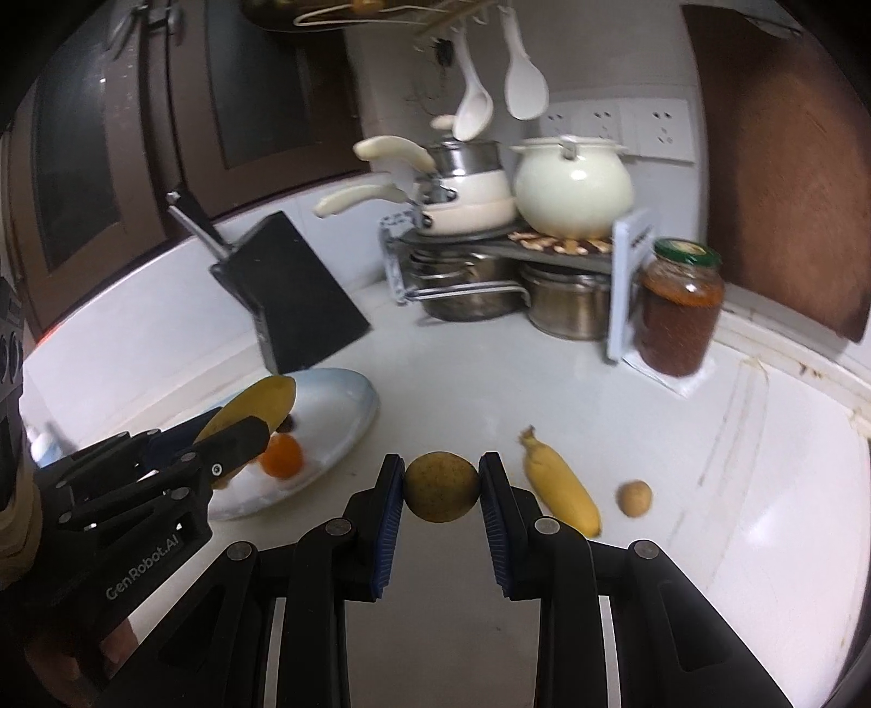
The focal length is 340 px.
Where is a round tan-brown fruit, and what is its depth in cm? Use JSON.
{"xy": [441, 486], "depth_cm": 10.5}
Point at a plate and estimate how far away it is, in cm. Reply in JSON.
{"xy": [338, 403], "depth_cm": 38.5}
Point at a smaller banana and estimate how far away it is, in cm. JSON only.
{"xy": [561, 490], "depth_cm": 22.3}
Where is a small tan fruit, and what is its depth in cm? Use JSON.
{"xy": [635, 497], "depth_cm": 20.5}
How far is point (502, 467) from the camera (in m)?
0.109
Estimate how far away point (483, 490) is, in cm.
10.6
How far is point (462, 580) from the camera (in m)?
0.201
